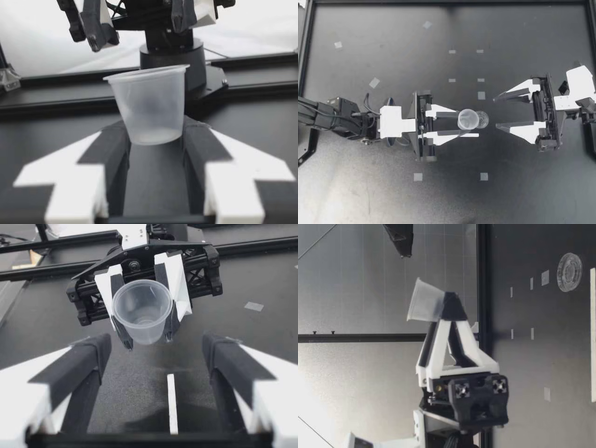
[INFO] nearer the camera, the cup near (142, 310) or point (46, 291): cup near (142, 310)
[INFO] nearer the camera, point (40, 305) or point (92, 286): point (92, 286)
[INFO] nearer the camera, point (143, 386) or point (60, 271): point (143, 386)
[INFO] nearer the camera, point (243, 263) or point (156, 410): point (156, 410)
[INFO] d(the cup near (142, 310), point (92, 286)) (centimetres): 8
